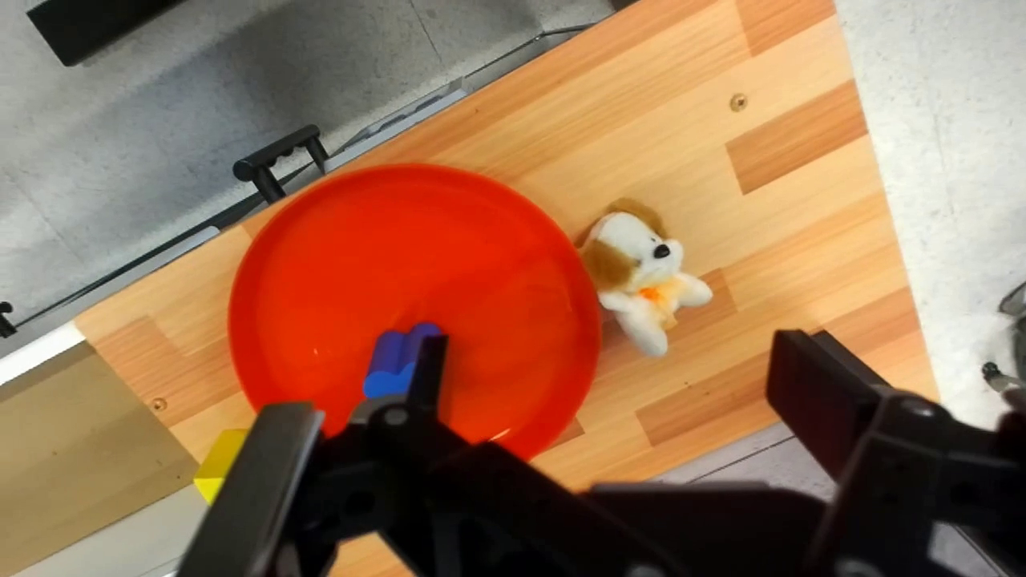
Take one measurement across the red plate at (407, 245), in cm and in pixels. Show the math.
Real span ~ 18.8 cm
Opposite edges: (234, 282), (599, 326)
Span in pixels = sqrt((599 - 234)**2 + (326 - 282)**2) = 368 px
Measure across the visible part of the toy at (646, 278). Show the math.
Real span ~ 6.1 cm
Opposite edges: (598, 221), (674, 312)
Span in pixels = sqrt((674 - 598)**2 + (312 - 221)**2) = 119 px
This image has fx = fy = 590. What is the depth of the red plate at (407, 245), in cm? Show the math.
Depth = focal length * real span / span in pixels = 590 * 18.8 / 368 = 30.1 cm
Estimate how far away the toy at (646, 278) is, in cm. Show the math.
Depth = focal length * real span / span in pixels = 590 * 6.1 / 119 = 30.2 cm
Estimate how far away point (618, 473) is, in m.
0.372
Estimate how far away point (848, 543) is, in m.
0.075
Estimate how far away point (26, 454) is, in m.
0.462
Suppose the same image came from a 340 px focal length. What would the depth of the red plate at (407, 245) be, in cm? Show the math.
Depth = focal length * real span / span in pixels = 340 * 18.8 / 368 = 17.4 cm
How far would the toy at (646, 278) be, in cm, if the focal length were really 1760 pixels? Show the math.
Depth = focal length * real span / span in pixels = 1760 * 6.1 / 119 = 90.2 cm
